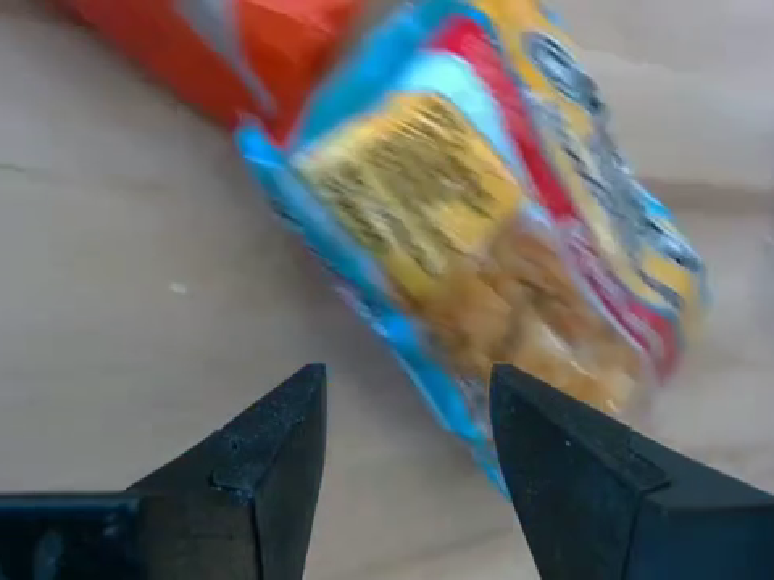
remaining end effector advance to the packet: 0.8 cm
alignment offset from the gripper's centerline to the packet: 1.6 cm to the right, then 2.9 cm up
